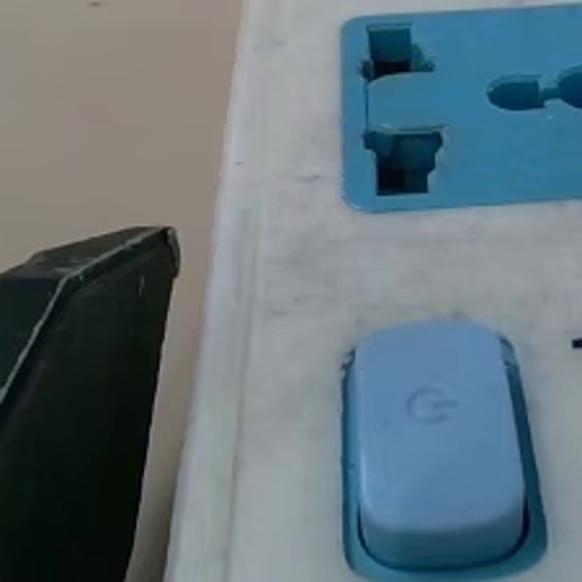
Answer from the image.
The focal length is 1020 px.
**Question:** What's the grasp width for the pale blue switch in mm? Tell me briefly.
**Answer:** About 11 mm, judging by the image.

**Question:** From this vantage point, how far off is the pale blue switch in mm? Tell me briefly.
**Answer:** Roughly 66 mm.

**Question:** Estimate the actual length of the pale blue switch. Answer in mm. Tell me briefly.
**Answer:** 17 mm, roughly.

